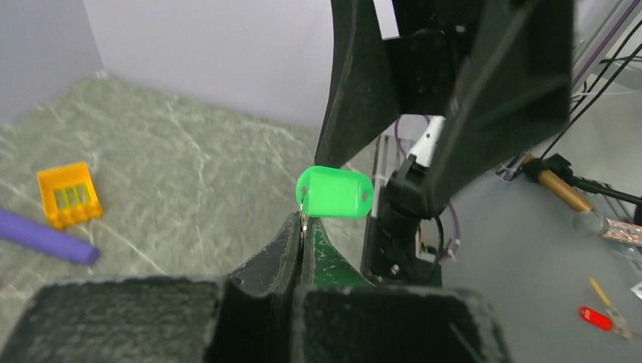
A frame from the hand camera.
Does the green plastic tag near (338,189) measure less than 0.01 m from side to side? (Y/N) N
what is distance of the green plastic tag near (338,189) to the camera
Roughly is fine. 0.14 m
